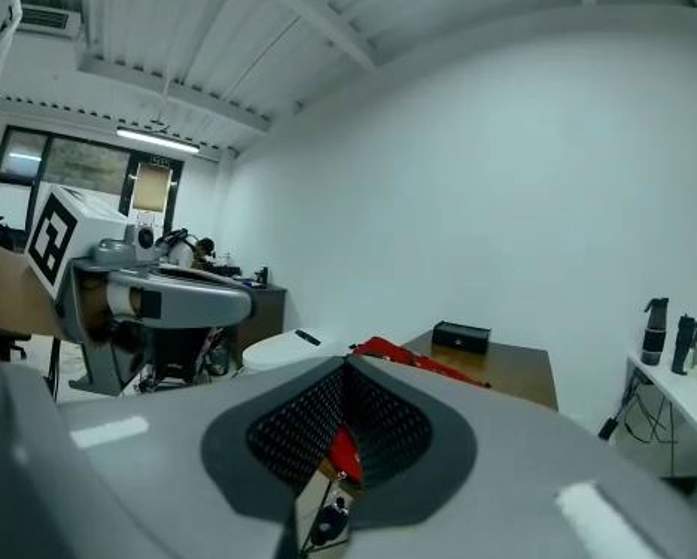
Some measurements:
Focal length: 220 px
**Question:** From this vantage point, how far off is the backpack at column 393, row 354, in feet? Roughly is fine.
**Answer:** 2 ft.

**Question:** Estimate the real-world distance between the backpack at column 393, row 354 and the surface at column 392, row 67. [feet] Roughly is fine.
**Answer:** 7 ft.

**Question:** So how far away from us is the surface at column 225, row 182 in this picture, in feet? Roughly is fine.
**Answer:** 12 ft.

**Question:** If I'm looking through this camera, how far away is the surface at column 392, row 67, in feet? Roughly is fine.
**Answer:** 4 ft.

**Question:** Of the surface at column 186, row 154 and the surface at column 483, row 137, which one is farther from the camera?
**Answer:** The surface at column 186, row 154.

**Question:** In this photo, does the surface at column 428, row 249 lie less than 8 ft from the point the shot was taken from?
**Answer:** Yes.

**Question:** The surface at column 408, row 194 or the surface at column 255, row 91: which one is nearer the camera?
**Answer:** The surface at column 408, row 194.

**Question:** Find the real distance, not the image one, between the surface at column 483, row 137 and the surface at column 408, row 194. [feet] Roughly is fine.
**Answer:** 2 ft.

